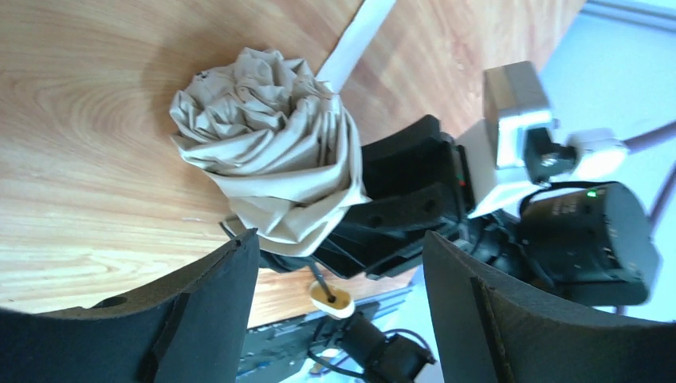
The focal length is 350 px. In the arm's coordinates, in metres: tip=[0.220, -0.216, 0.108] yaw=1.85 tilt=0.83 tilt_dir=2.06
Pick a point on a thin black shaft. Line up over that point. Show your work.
Thin black shaft: at (322, 283)
Going straight down, the gripper lands at: (209, 139)
Error right in the image ≈ 0.076 m
Error up in the image ≈ -0.221 m
Image right, in the arm's axes = (cos(yaw), sin(yaw)) = (cos(1.85), sin(1.85)) = (-0.276, 0.961)
Image up, in the arm's axes = (-sin(yaw), cos(yaw)) = (-0.961, -0.276)
Move = error right * image right + error up * image up = 0.076 * (-0.276, 0.961) + (-0.221) * (-0.961, -0.276) = (0.191, 0.134) m
Target = tip + move = (0.220, -0.216) + (0.191, 0.134) = (0.411, -0.082) m
Distance to move = sqrt(0.191^2 + 0.134^2) = 0.233 m
Already lined up (within 0.02 m)? 0.233 >= 0.02, so no
